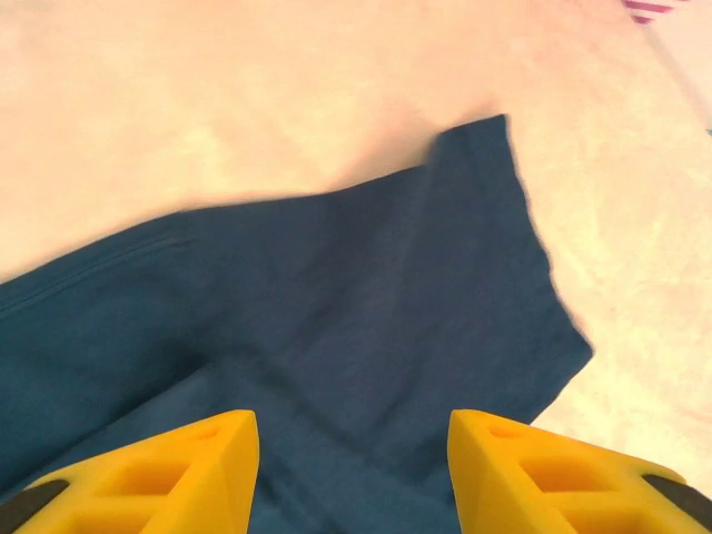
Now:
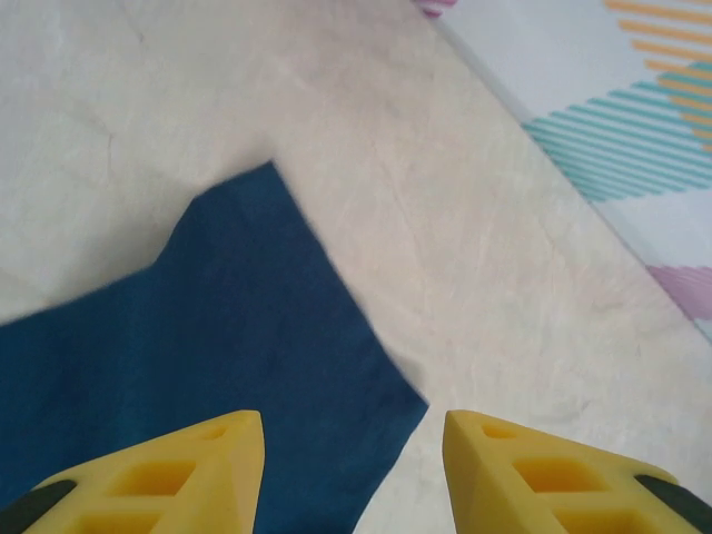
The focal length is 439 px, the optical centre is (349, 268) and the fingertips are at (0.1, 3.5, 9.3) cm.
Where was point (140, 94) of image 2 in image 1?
[416, 50]
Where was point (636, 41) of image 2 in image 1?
out of view
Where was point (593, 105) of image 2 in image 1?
out of view
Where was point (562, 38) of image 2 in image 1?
out of view
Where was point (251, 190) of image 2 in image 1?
[480, 136]
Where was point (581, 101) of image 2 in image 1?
out of view
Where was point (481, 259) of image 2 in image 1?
[652, 242]
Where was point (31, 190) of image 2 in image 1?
[336, 104]
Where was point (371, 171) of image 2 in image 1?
[570, 144]
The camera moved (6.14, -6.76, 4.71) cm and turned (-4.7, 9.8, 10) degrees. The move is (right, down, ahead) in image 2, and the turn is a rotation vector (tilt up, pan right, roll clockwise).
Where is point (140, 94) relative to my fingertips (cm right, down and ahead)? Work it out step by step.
In image 1: (416, 50)
Lens distortion: small
Without the rotation = (416, 50) rotated by (4.7, -9.8, -10) degrees = (298, 2)
Disparity in x = 298 - 140 = 158 px
Pixels from centre = 298 - 349 = -51 px
Depth = (focal length * move right - pixels from centre * move ahead) / disparity = (439 * 6.14 - (-51) * 4.71) / 158 = (2695.46 - (-240.21)) / 158 = 2935.67 / 158 = 18.6 cm
Right of the camera: about -9.0 cm
Down from the camera: about -7.5 cm
From the fingertips = (right, down, depth) - fingertips = (-9.0, -7.5, 18.6) - (0.1, 3.5, 9.3) = (-9.1, -11.0, 9.3) cm
Would closing now pinch that exact spot? no
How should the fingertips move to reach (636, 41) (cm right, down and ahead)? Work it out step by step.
In image 1: out of view, so can't triangulate
Estimated depth: about 20.0 cm
Right of the camera: about 13.3 cm
Down from the camera: about -10.5 cm
From the fingertips = (right, down, depth) - fingertips = (13.3, -10.5, 20.0) - (0.1, 3.5, 9.3) = (13.2, -14.0, 10.7) cm
Would closing now pinch that exact spot? no
